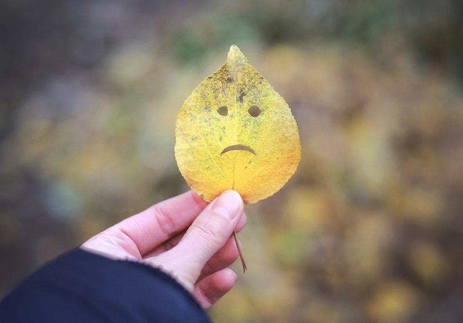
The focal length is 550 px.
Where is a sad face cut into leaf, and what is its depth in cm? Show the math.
Location: (236, 134)
Edge pixels: (230, 49), (243, 267)
Size in the image = √((243 − 230)² + (267 − 49)²) = 218 px
True size ≈ 13.2 cm
Depth = focal length × true size / size in the image = 550 × 13.2 / 218 = 33.3 cm
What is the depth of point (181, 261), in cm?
30.4
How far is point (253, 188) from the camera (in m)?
0.347
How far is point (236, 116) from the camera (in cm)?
32.6
